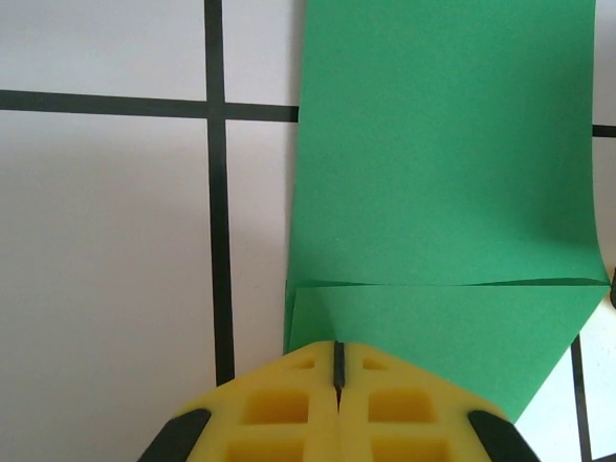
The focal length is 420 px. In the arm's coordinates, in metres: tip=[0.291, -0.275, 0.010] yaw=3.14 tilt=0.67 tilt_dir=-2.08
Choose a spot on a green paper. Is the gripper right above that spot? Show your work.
Green paper: pixel (443, 163)
Going straight down, the gripper lands at: (334, 360)
Offset right in the image ≈ 0.031 m
Offset up in the image ≈ 0.049 m
Image right, in the arm's axes = (cos(yaw), sin(yaw)) = (cos(3.14), sin(3.14)) = (-1.000, 0.002)
Image up, in the arm's axes = (-sin(yaw), cos(yaw)) = (-0.002, -1.000)
Move = offset right × image right + offset up × image up = 0.031 × (-1.000, 0.002) + 0.049 × (-0.002, -1.000) = (-0.031, -0.049) m
Goal = tip + move = (0.291, -0.275) + (-0.031, -0.049) = (0.260, -0.324) m
Distance to move = √((-0.031)² + (-0.049)²) = 0.058 m
Lined up (within 0.02 m)? 0.058 ≥ 0.02, so no
